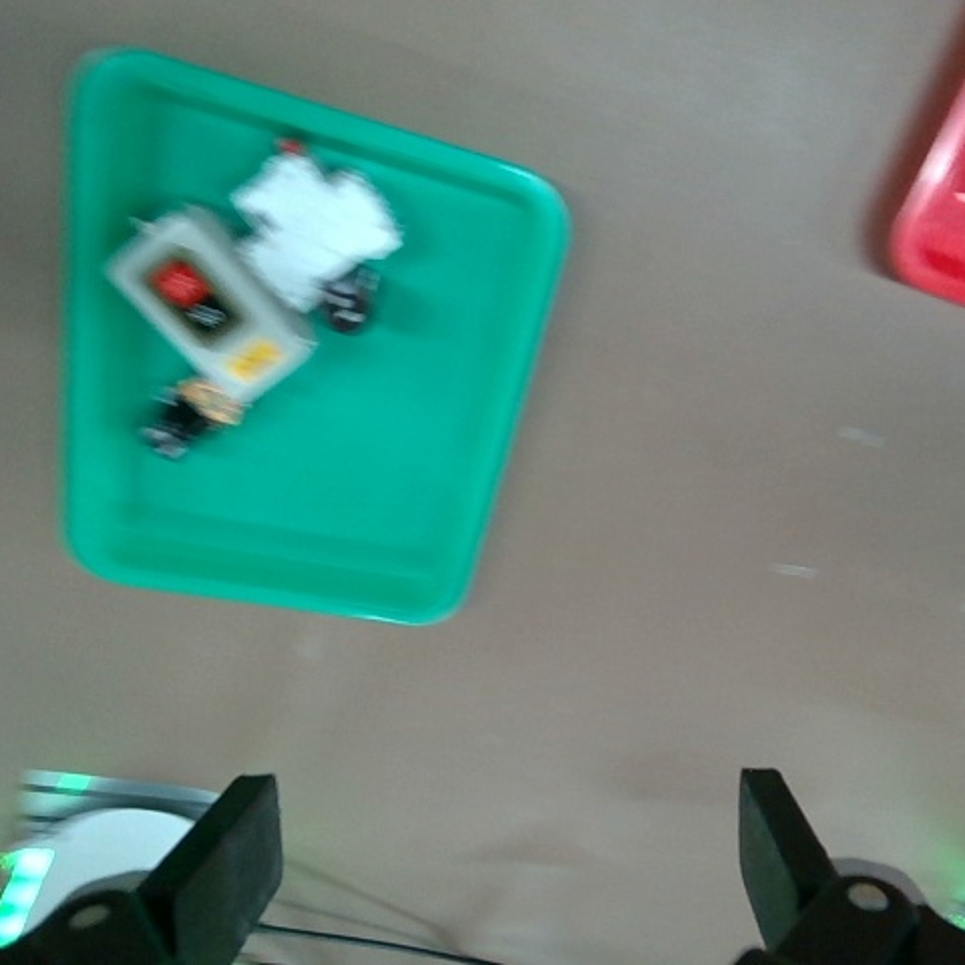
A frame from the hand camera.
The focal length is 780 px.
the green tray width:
10.6 in
